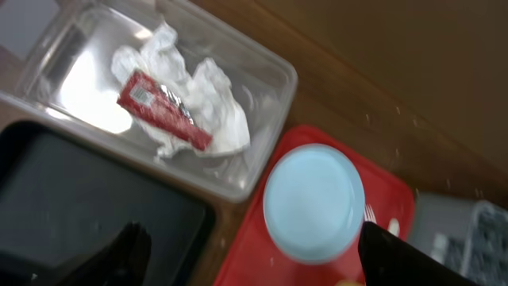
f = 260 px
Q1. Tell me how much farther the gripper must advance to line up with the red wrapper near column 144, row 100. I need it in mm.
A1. 255 mm

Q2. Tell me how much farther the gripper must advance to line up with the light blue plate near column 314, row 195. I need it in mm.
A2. 282 mm

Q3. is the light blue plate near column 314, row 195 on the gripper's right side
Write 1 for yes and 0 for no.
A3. 1

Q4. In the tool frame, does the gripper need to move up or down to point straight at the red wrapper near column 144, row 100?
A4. down

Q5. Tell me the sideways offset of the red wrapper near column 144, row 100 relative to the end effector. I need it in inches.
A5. 5.7 in left

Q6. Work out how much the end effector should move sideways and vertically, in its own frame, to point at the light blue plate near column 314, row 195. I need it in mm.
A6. 102 mm right and 198 mm down

